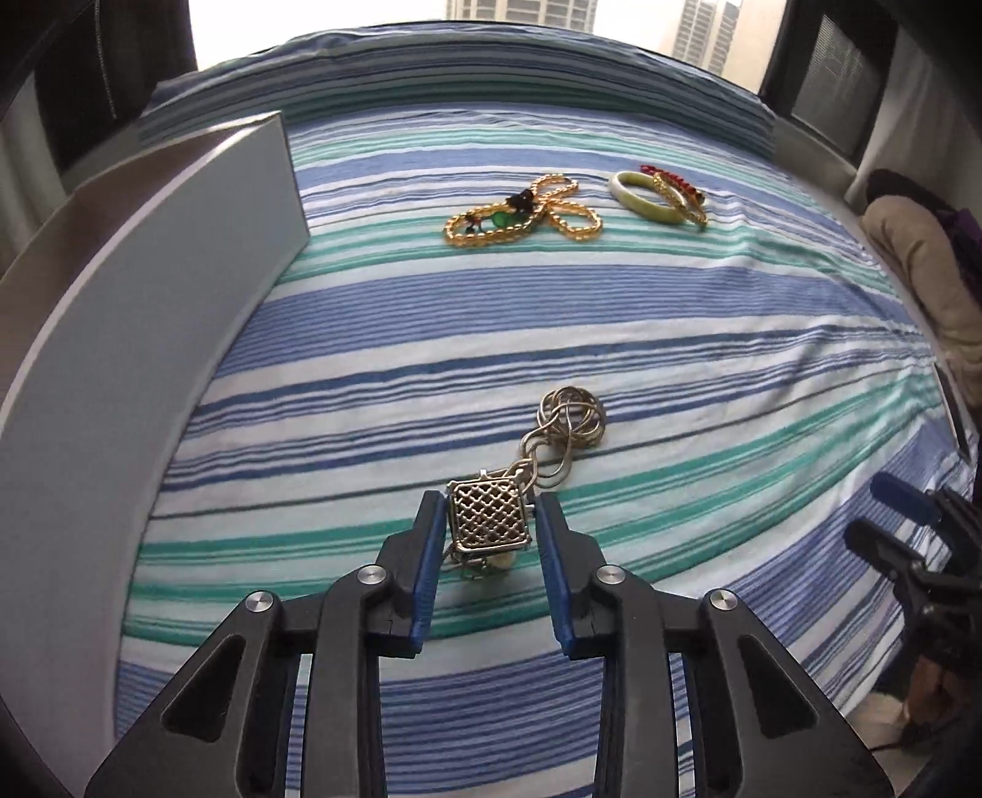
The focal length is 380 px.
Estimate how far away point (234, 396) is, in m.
0.160
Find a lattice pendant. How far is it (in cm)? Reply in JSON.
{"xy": [489, 514], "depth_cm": 12.1}
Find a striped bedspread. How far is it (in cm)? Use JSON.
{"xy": [752, 356], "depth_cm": 19.9}
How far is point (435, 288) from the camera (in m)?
0.203
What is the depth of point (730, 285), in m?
0.234
